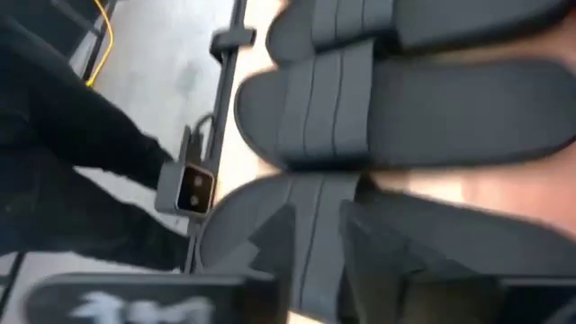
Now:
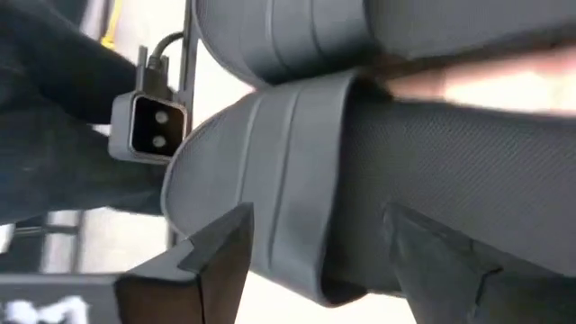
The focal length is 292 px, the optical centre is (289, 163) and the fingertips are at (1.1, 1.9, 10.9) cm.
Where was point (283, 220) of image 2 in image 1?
[310, 266]
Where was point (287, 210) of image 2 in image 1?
[311, 260]
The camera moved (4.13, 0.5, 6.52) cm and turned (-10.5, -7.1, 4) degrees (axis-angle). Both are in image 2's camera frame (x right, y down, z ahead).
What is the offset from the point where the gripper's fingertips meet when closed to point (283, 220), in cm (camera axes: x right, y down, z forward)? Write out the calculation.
Same point in image 1: (310, 266)
Lens distortion: small
Corrected for the turn = (310, 266) rotated by (10.5, 7.1, -4) degrees = (350, 207)
Disparity in x = 350 - 283 = 67 px
Pixels from centre = 350 - 289 = 61 px
Depth = (focal length * move right - pixels from centre * move ahead) / disparity = (292 * 4.13 - 61 * 6.52) / 67 = (1205.96 - 397.72) / 67 = 808.24 / 67 = 12.1 cm
Right of the camera = (x - centre x) * depth / focal length = (283 - 289) * 12.1 / 292 = -0.2 cm
Down from the camera = (y - centre y) * depth / focal length = (220 - 163) * 12.1 / 292 = 2.4 cm
Offset = (right, down, depth) - fingertips = (-0.2, 2.4, 12.1) - (1.1, 1.9, 10.9) = (-1.3, 0.5, 1.2) cm
Between the fingers? maybe
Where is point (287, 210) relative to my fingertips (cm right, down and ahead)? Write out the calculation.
Same point in image 1: (311, 260)
Lens distortion: small
Corrected for the turn = (311, 260) rotated by (10.5, 7.1, -4) degrees = (351, 202)
Disparity in x = 351 - 287 = 64 px
Pixels from centre = 351 - 289 = 62 px
Depth = (focal length * move right - pixels from centre * move ahead) / disparity = (292 * 4.13 - 62 * 6.52) / 64 = (1205.96 - 404.24) / 64 = 801.72 / 64 = 12.5 cm
Right of the camera = (x - centre x) * depth / focal length = (287 - 289) * 12.5 / 292 = -0.1 cm
Down from the camera = (y - centre y) * depth / focal length = (210 - 163) * 12.5 / 292 = 2.0 cm
Offset = (right, down, depth) - fingertips = (-0.1, 2.0, 12.5) - (1.1, 1.9, 10.9) = (-1.2, 0.1, 1.6) cm
Between the fingers? no
